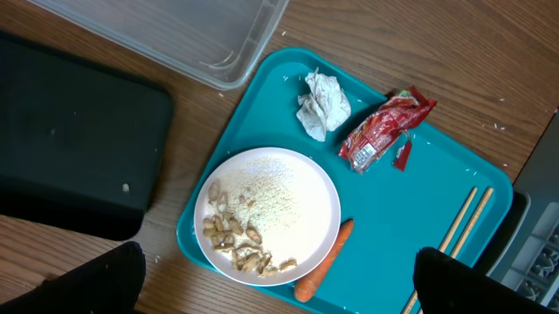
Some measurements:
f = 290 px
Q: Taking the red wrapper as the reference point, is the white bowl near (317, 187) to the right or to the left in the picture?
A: Left
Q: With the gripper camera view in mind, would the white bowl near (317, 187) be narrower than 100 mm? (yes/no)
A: No
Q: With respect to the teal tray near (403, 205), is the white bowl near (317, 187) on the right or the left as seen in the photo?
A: Left
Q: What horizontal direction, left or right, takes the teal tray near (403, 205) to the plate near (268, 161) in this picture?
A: Left
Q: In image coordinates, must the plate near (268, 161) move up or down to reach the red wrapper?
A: Up
